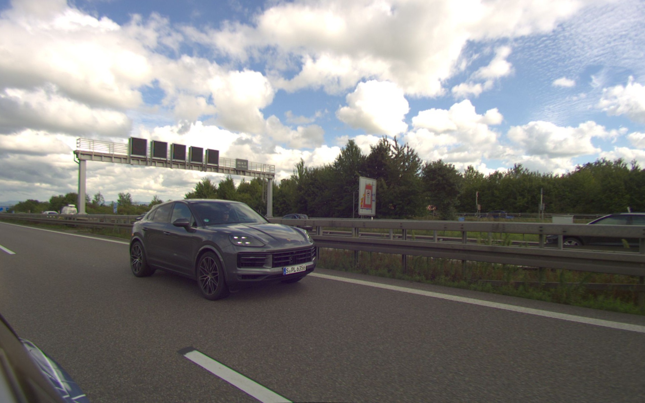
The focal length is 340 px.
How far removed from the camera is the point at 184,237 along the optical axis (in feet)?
23.1

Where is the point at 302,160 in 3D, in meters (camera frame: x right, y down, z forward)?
(-2.24, -5.86, 50.84)

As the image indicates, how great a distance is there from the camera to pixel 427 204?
32.2 metres

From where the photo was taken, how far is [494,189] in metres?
53.9

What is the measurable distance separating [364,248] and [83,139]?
29.1 metres

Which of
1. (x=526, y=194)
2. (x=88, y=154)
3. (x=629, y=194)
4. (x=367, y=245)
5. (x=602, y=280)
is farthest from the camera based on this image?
(x=526, y=194)

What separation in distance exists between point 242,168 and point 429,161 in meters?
20.8

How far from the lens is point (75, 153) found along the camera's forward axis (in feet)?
90.6

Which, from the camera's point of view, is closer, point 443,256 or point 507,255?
point 507,255

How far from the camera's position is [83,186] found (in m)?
27.8

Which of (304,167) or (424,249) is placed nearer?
(424,249)

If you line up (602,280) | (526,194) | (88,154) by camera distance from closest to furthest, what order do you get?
(602,280) → (88,154) → (526,194)

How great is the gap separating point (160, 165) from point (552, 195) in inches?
1946

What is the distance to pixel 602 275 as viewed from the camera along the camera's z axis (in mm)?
5702

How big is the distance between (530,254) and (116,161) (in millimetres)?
32499

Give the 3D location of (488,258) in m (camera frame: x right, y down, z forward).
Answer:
(3.15, 1.03, 6.15)

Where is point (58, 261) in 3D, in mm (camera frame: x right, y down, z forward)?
(-7475, 1704, 9676)

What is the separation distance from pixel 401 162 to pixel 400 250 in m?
29.4

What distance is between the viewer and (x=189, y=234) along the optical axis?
7.19 metres

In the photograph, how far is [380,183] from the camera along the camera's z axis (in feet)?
118

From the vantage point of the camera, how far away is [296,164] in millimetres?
50881

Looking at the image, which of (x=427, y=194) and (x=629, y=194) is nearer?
(x=427, y=194)

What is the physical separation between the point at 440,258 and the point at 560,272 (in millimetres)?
2070
